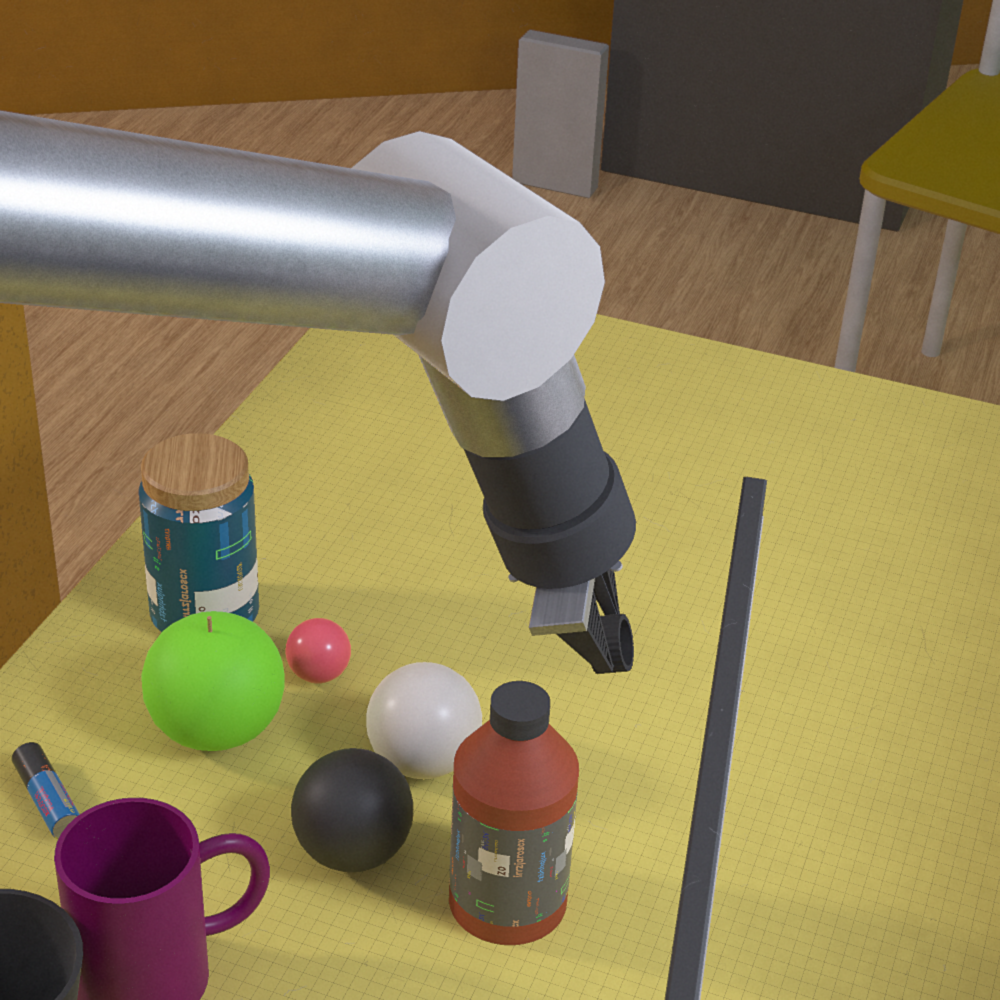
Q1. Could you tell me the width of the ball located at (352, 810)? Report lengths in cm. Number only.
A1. 6.5

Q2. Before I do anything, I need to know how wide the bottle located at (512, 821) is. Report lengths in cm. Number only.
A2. 6.2

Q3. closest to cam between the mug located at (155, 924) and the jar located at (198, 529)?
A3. mug

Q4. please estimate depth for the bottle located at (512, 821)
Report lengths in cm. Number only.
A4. 94.2

